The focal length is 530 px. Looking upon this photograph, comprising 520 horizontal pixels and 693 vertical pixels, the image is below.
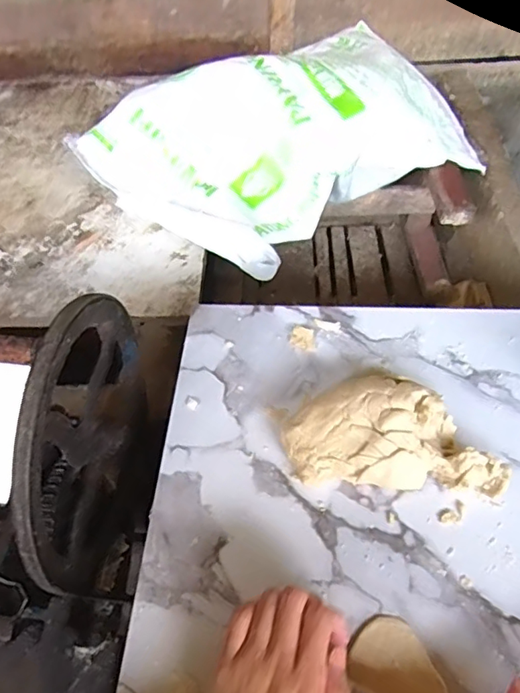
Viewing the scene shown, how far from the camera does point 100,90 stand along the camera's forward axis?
1284 millimetres

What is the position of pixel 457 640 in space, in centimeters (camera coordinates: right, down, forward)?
(14.0, 20.9, 38.0)

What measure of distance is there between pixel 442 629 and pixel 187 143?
82.3 cm

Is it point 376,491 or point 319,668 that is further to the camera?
point 376,491

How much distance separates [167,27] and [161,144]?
555 millimetres

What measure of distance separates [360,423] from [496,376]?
0.549ft

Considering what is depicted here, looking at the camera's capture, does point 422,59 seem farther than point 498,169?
Yes

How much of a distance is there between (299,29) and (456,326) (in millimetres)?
1070

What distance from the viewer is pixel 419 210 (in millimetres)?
1090

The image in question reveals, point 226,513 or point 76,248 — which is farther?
point 76,248

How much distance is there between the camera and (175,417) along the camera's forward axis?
0.51 m

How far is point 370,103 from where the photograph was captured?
888mm

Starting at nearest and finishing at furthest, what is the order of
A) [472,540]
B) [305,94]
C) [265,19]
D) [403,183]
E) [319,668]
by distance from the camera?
[319,668] → [472,540] → [305,94] → [403,183] → [265,19]

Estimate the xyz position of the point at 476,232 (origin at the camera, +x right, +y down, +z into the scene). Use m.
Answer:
(0.436, -0.229, 1.076)

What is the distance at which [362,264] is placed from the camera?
3.826 ft

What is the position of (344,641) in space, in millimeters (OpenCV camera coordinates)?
(54, 188, 341)

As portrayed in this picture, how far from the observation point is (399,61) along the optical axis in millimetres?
993

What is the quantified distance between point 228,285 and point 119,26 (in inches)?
28.61

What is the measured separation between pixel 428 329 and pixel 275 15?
107.2 centimetres

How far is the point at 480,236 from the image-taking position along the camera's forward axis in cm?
106.0

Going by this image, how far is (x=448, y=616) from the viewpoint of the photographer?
1.278 ft

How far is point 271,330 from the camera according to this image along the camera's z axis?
1.854ft

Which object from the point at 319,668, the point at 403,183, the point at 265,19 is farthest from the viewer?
the point at 265,19
